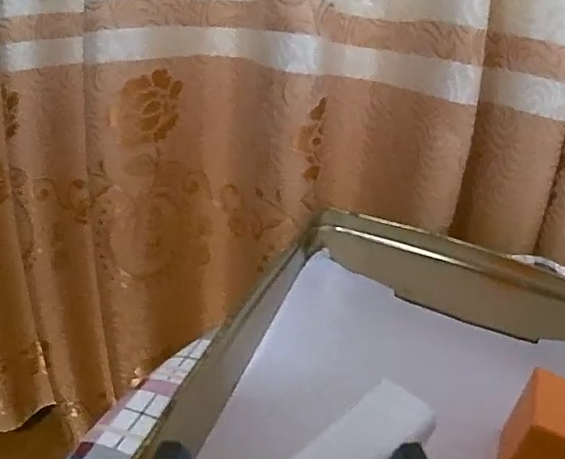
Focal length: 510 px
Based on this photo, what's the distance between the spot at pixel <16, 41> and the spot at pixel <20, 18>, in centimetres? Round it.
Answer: The distance is about 3 centimetres.
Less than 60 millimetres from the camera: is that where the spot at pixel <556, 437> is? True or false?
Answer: False.
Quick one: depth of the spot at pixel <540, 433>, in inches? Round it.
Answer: Its depth is about 6 inches.
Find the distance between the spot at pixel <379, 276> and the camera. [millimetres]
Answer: I'd say 285 millimetres.
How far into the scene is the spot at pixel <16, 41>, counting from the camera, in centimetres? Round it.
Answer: I'd estimate 50 centimetres.
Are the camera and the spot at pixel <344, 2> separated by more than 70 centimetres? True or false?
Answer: False.
